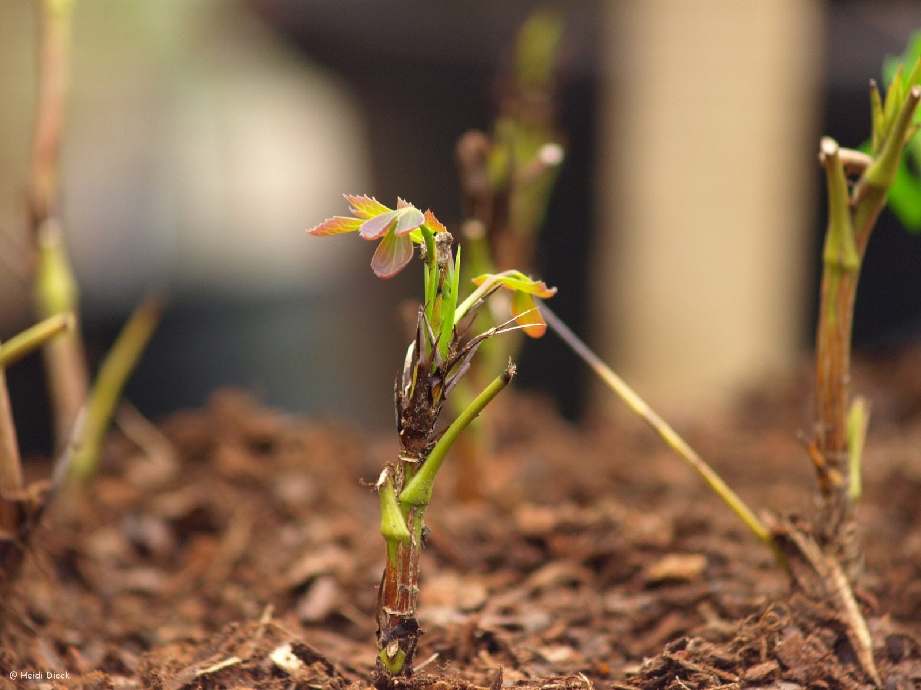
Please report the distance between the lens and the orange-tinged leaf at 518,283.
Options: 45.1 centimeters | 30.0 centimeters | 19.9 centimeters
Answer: 19.9 centimeters
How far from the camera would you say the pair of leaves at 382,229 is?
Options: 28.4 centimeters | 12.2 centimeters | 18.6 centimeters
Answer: 18.6 centimeters
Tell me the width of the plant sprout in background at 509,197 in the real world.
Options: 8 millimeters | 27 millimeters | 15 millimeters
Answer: 27 millimeters
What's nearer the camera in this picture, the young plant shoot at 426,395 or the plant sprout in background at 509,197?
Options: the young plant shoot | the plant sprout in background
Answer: the young plant shoot
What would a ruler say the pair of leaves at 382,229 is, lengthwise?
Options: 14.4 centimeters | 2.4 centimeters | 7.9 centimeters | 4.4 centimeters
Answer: 2.4 centimeters
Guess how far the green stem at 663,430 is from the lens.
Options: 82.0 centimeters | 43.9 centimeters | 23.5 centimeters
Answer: 23.5 centimeters
